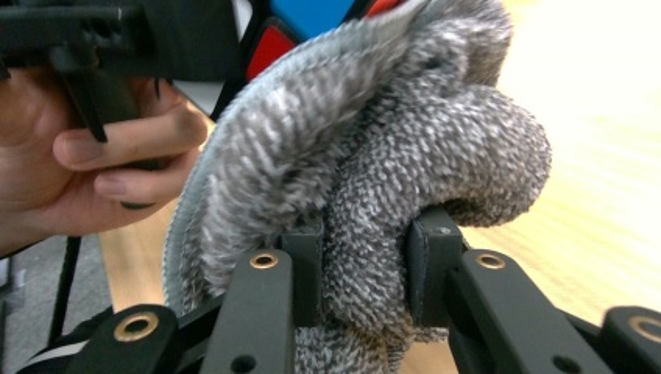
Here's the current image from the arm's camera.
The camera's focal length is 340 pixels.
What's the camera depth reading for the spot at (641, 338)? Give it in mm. ~51 millimetres
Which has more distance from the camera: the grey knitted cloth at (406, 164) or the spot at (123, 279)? the spot at (123, 279)
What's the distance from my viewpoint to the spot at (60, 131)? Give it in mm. ~141 millimetres
